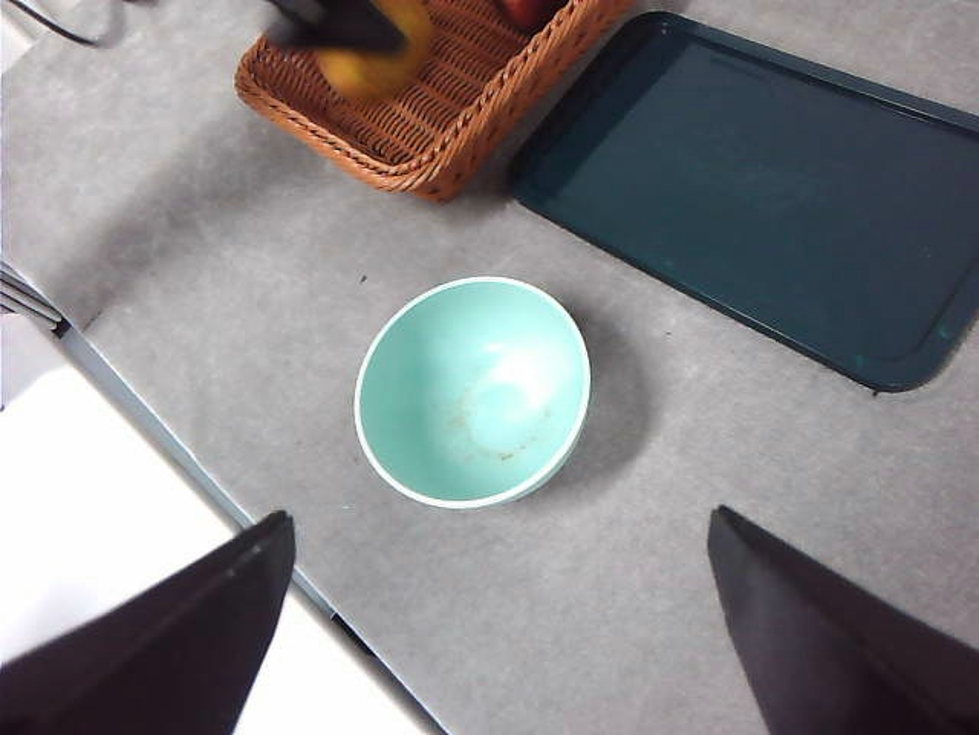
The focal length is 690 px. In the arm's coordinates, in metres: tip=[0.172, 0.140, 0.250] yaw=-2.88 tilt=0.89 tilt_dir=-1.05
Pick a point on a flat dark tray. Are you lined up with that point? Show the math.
Flat dark tray: pixel (751, 182)
Spot straight below the gripper: (650, 652)
Gap right in the image: about 0.081 m
Gap up in the image: about 0.246 m
Image right, in the arm's axes = (cos(yaw), sin(yaw)) = (cos(-2.88), sin(-2.88)) = (-0.966, -0.259)
Image up, in the arm's axes = (-sin(yaw), cos(yaw)) = (0.259, -0.966)
Move = gap right * image right + gap up * image up = 0.081 * (-0.966, -0.259) + 0.246 * (0.259, -0.966) = (-0.015, -0.259) m
Target = tip + move = (0.172, 0.140) + (-0.015, -0.259) = (0.157, -0.119) m
Length of the move = sqrt((-0.015)^2 + (-0.259)^2) = 0.259 m
Lined up (within 0.02 m)? 0.259 >= 0.02, so no
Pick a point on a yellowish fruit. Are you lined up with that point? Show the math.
Yellowish fruit: pixel (369, 63)
Spot straight below the gripper: (650, 652)
Gap right in the image: about -0.135 m
Gap up in the image: about 0.339 m
Image right, in the arm's axes = (cos(yaw), sin(yaw)) = (cos(-2.88), sin(-2.88)) = (-0.966, -0.259)
Image up, in the arm's axes = (-sin(yaw), cos(yaw)) = (0.259, -0.966)
Move = gap right * image right + gap up * image up = -0.135 * (-0.966, -0.259) + 0.339 * (0.259, -0.966) = (0.218, -0.293) m
Target = tip + move = (0.172, 0.140) + (0.218, -0.293) = (0.390, -0.153) m
Length of the move = sqrt(0.218^2 + (-0.293)^2) = 0.365 m
Lined up (within 0.02 m)? 0.365 >= 0.02, so no
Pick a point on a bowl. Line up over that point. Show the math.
Bowl: pixel (476, 389)
Spot straight below the gripper: (650, 652)
Gap right in the image: about -0.083 m
Gap up in the image: about 0.138 m
Image right, in the arm's axes = (cos(yaw), sin(yaw)) = (cos(-2.88), sin(-2.88)) = (-0.966, -0.259)
Image up, in the arm's axes = (-sin(yaw), cos(yaw)) = (0.259, -0.966)
Move = gap right * image right + gap up * image up = -0.083 * (-0.966, -0.259) + 0.138 * (0.259, -0.966) = (0.116, -0.112) m
Target = tip + move = (0.172, 0.140) + (0.116, -0.112) = (0.288, 0.028) m
Length of the move = sqrt(0.116^2 + (-0.112)^2) = 0.161 m
Lined up before moving (within 0.02 m)? 0.161 >= 0.02, so no
